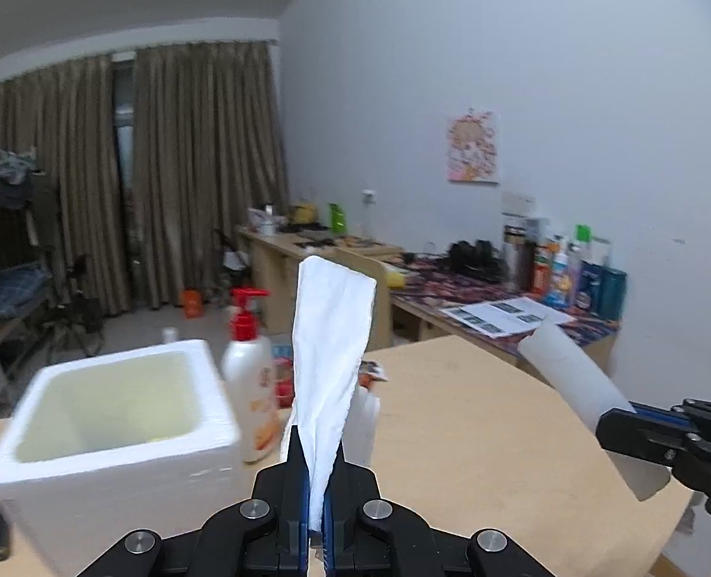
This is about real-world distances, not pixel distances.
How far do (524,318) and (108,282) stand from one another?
3440 millimetres

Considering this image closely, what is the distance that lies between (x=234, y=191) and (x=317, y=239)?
5.220 feet

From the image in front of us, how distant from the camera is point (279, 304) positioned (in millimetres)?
2521

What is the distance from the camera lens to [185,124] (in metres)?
2.982

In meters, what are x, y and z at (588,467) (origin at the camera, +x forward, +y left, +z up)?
(0.350, -0.296, -0.204)

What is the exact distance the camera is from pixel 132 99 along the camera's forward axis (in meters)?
2.715

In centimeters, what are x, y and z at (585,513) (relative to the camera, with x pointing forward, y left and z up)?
(28.1, -25.5, -22.2)

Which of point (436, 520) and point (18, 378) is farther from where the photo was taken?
point (18, 378)

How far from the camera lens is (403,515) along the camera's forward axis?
0.074 metres

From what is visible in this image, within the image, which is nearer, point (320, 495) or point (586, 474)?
point (320, 495)

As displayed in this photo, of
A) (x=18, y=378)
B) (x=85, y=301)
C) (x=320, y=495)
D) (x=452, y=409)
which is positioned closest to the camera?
(x=320, y=495)

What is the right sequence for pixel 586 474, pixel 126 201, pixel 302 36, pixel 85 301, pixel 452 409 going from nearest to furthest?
pixel 586 474
pixel 452 409
pixel 85 301
pixel 302 36
pixel 126 201

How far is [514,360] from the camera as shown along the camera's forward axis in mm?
666

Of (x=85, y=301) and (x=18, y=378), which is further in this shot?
(x=85, y=301)

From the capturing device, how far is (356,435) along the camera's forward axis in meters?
0.142

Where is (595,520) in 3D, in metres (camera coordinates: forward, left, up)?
(0.268, -0.263, -0.225)

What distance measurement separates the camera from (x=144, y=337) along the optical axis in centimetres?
253.3

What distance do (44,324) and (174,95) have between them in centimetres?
242.8

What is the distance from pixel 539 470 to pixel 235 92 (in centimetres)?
377.0

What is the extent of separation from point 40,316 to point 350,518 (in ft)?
11.844

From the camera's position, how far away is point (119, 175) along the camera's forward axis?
2895mm

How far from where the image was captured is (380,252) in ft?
6.004

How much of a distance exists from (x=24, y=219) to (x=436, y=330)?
137.58 inches
